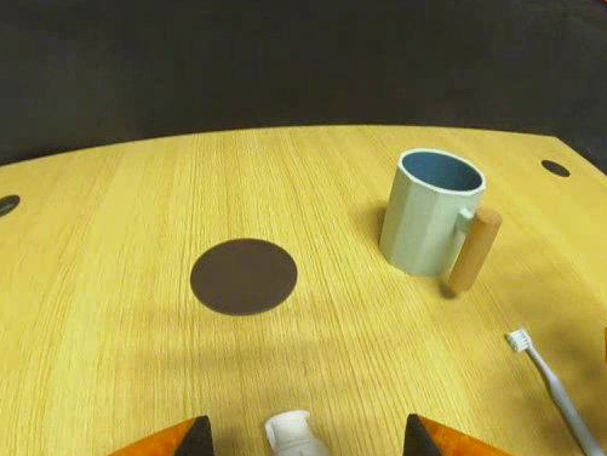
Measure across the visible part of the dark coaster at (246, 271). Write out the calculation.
Real span: about 8.5 cm
Edge pixels: (190, 277), (296, 277)
Apparent span = 296 - 190 = 106 px
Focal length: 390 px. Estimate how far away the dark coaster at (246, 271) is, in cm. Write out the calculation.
Distance = focal length * real span / apparent span = 390 * 8.5 / 106 = 31.3 cm
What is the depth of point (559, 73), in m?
0.428
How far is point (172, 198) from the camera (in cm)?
38.3
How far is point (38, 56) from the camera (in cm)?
33.0
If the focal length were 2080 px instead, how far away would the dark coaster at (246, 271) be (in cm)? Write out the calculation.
Distance = focal length * real span / apparent span = 2080 * 8.5 / 106 = 166.8 cm
